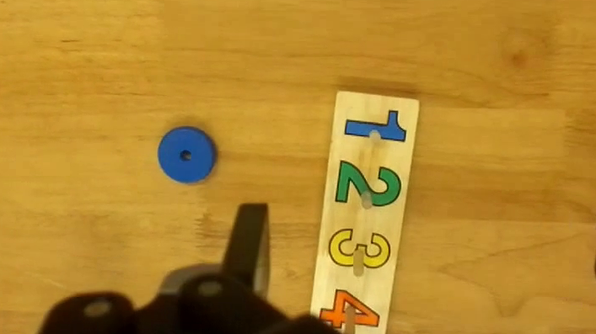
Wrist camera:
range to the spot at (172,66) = 410 millimeters
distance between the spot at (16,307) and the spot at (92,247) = 74 millimeters
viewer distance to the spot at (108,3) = 405 millimeters
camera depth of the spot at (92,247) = 441 millimeters
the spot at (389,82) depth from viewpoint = 399 millimeters
